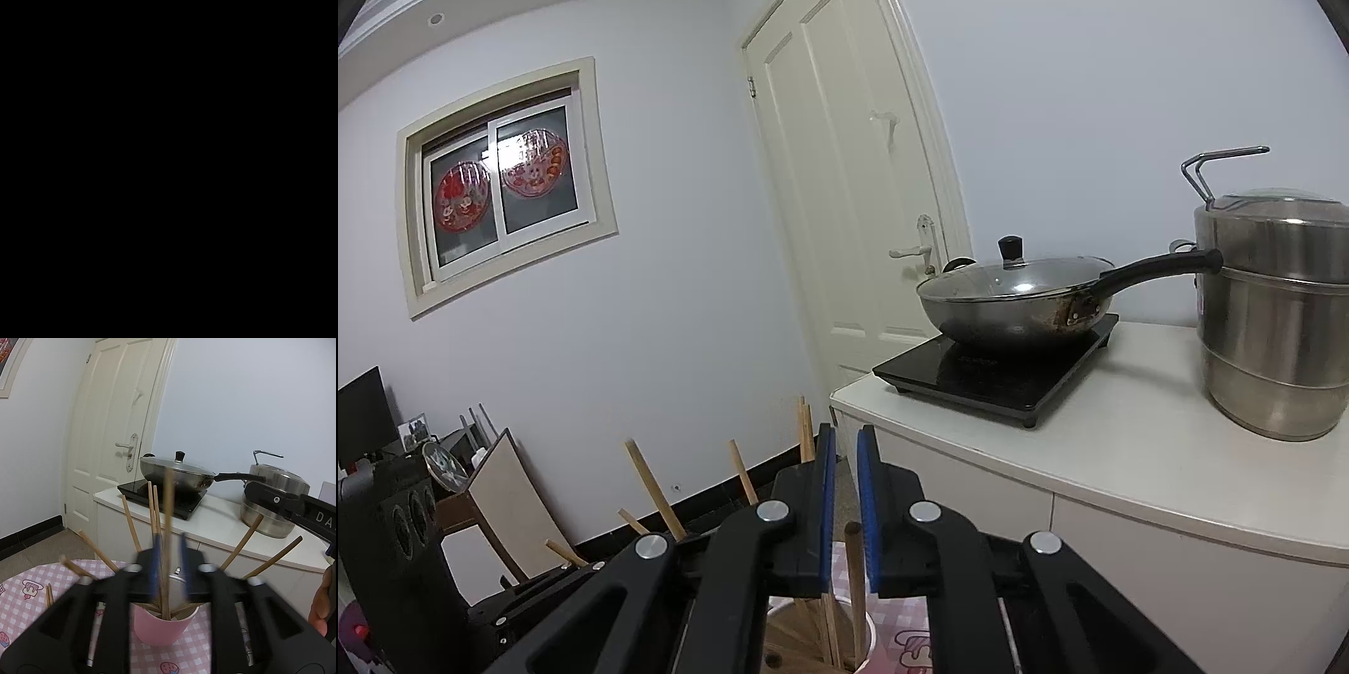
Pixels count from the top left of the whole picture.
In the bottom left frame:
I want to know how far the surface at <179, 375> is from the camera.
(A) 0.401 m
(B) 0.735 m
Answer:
(B) 0.735 m
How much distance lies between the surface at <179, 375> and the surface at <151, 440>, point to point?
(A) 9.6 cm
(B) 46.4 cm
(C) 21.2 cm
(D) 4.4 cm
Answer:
(B) 46.4 cm
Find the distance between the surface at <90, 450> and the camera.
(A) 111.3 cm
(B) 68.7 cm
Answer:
(A) 111.3 cm
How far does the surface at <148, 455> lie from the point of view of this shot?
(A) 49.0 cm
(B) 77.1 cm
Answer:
(B) 77.1 cm
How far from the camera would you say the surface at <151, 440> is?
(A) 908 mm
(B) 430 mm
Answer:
(A) 908 mm
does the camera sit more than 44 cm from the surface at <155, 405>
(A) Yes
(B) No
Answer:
(A) Yes
